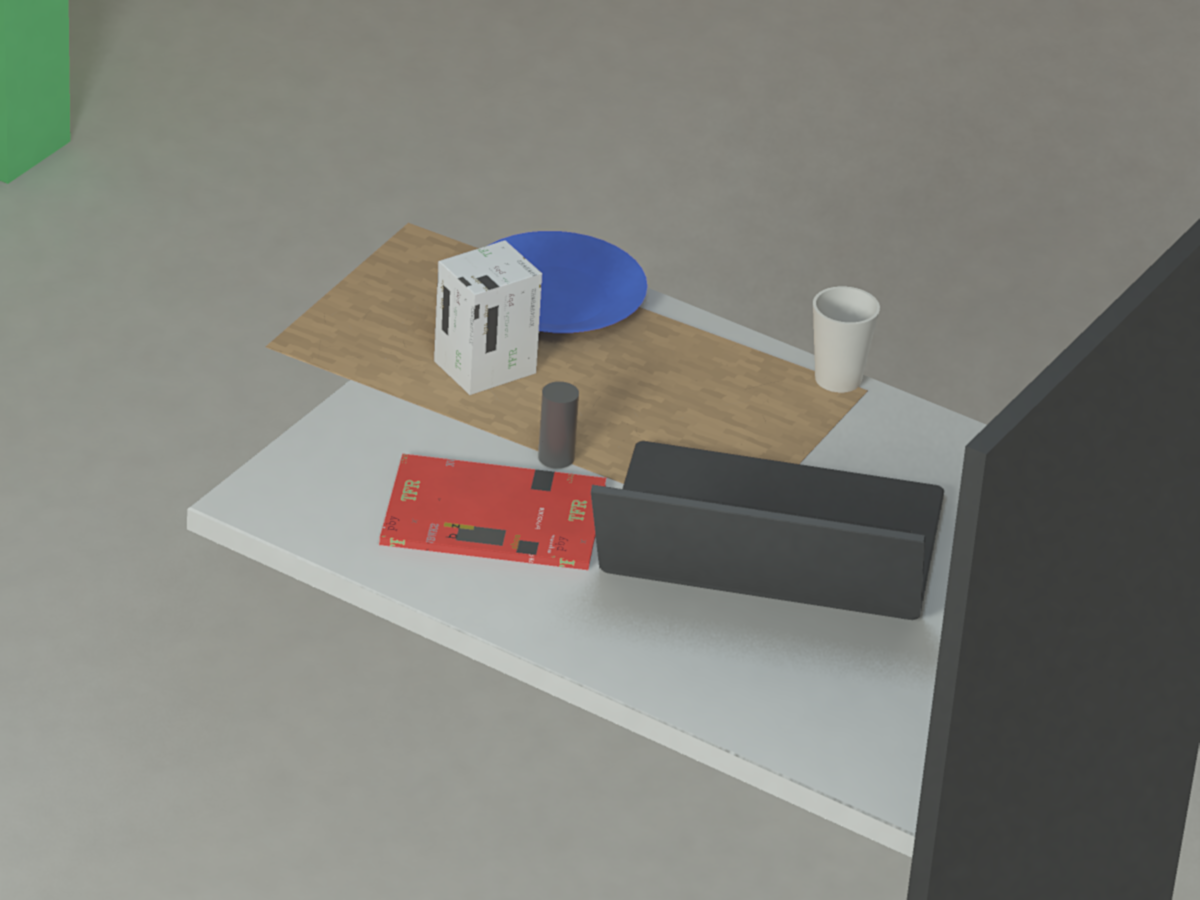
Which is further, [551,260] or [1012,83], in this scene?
[1012,83]

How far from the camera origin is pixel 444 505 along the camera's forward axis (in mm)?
4409

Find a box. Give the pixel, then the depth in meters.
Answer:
[487,317], 4.529 meters

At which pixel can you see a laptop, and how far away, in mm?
(768, 538), 4195 mm

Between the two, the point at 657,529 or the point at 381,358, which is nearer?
the point at 657,529

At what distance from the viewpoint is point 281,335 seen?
4.641 m

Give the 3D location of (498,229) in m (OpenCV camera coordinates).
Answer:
(-0.142, -0.309, 6.360)

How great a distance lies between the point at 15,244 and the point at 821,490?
6.882 feet

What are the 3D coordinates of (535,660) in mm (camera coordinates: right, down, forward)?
(-60, 197, 4238)

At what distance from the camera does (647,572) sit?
4.331 m

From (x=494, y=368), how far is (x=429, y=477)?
180 mm

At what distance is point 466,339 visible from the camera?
14.912 feet

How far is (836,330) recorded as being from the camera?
456.3 centimetres

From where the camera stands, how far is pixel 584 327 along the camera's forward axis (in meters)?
4.655

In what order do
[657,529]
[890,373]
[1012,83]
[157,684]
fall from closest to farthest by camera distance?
1. [657,529]
2. [157,684]
3. [890,373]
4. [1012,83]

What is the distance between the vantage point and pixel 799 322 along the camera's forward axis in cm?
621.6

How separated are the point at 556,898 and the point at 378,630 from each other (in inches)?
20.93

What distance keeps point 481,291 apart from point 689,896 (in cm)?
102.6

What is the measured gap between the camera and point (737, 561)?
13.984 feet
